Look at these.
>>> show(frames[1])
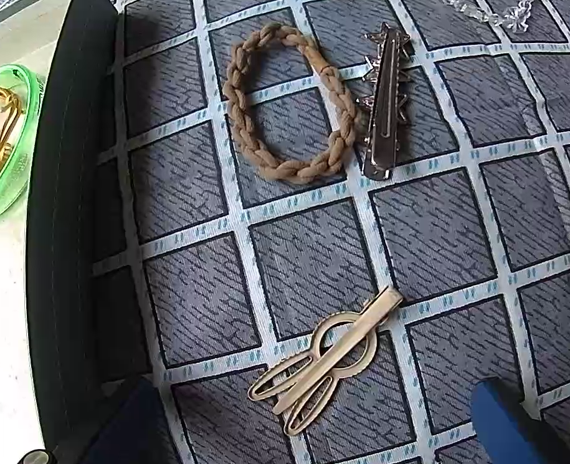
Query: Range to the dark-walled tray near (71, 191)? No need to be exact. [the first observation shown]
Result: It's roughly 5 inches from the lens.
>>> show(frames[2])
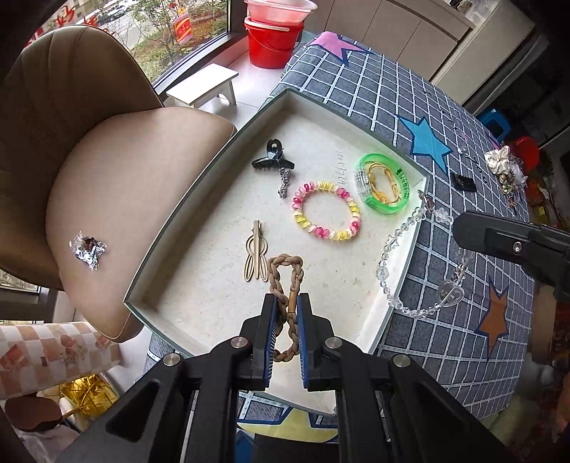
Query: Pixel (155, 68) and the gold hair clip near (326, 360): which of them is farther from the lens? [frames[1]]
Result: pixel (155, 68)
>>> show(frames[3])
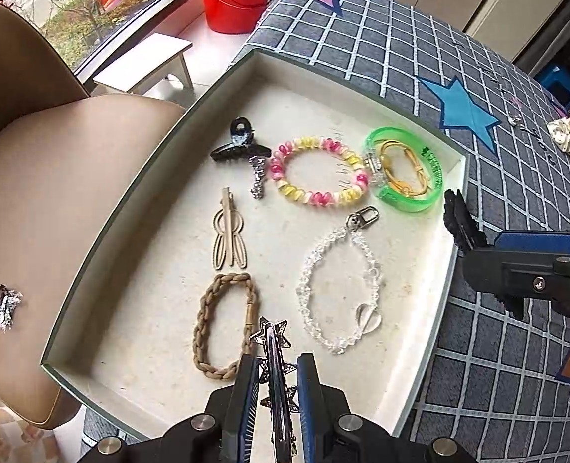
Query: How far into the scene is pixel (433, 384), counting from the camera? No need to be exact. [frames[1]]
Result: Maybe 4 inches.
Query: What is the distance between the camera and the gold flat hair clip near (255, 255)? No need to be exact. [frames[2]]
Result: Its depth is about 8 inches.
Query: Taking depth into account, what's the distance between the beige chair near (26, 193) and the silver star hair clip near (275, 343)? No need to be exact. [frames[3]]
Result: 17 inches
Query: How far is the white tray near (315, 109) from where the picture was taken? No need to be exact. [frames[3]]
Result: That's 10 inches.
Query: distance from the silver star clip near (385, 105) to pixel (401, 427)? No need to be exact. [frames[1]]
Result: Just about 4 inches.
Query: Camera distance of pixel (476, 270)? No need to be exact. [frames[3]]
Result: Pixel (476, 270) sits about 5 inches away.
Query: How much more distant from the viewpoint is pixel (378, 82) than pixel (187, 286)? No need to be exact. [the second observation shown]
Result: The gap is 5 inches.
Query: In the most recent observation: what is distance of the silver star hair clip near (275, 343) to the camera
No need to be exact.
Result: Somewhere near 5 inches.
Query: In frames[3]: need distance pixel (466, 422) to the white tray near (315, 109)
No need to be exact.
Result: Around 12 inches, point to point.
